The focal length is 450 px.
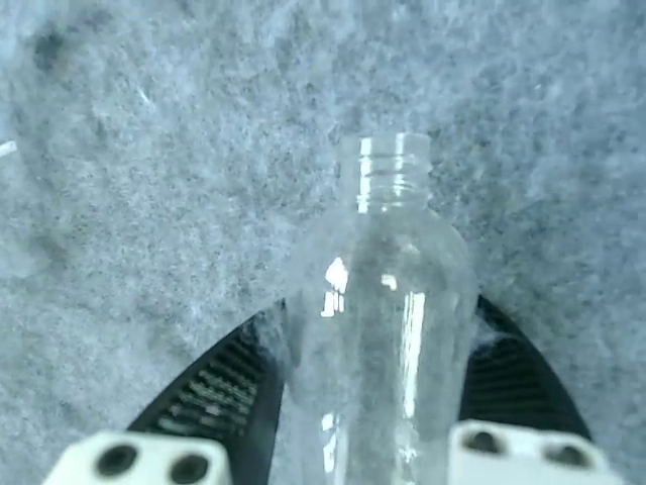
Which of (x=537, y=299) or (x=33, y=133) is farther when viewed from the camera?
(x=33, y=133)

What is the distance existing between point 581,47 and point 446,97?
0.029 m

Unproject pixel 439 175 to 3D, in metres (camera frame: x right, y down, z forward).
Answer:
(0.029, -0.016, 0.111)

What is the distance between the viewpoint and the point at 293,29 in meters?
0.110

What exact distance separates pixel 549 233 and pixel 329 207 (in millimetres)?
53

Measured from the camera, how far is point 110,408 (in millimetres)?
163

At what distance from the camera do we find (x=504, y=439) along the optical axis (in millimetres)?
76

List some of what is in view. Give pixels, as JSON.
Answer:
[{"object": "clear open-necked bottle", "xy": [375, 338]}]

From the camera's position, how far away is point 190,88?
121 mm

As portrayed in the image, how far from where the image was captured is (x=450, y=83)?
105 mm

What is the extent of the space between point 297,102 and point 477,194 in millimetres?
50

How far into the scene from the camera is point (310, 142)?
0.385 ft

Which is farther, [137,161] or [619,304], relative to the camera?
[137,161]

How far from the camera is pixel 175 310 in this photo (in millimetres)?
143

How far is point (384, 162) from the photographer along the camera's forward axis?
11.0cm

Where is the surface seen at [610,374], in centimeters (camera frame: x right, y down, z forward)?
(7.2, 3.3, 11.5)

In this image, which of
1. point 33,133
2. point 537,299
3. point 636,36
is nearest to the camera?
point 636,36

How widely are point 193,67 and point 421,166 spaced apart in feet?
0.211
